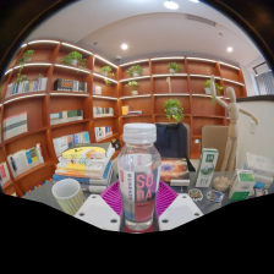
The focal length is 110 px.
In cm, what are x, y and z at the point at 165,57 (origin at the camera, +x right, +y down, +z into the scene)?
(59.8, -169.5, 174.1)

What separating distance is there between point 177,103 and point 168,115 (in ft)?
1.025

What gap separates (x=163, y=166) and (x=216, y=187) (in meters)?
0.216

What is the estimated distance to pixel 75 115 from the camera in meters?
1.461

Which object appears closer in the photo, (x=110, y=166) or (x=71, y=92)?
(x=110, y=166)

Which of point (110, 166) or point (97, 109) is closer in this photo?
point (110, 166)

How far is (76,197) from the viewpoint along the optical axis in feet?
0.548

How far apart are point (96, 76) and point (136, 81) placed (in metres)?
0.965

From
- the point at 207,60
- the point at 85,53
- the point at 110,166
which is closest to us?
the point at 110,166

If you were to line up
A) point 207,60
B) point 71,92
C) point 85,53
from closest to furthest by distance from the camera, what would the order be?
point 71,92 → point 85,53 → point 207,60

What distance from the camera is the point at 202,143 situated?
2.648ft

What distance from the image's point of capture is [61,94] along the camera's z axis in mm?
1118

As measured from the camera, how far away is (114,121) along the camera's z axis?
2.678m

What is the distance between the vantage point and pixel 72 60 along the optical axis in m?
1.036

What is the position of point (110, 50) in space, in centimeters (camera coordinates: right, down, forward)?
(-57.0, -181.0, 164.4)

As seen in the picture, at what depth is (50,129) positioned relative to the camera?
3.167ft

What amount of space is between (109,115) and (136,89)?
859 mm

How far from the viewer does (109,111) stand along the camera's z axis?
7.627 ft

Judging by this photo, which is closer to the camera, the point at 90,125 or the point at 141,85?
the point at 90,125

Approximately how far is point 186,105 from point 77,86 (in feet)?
6.939

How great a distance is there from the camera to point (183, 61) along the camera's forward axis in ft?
5.828

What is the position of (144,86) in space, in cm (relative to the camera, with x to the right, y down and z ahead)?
(16.5, -113.9, 224.1)

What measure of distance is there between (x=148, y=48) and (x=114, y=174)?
2328 mm
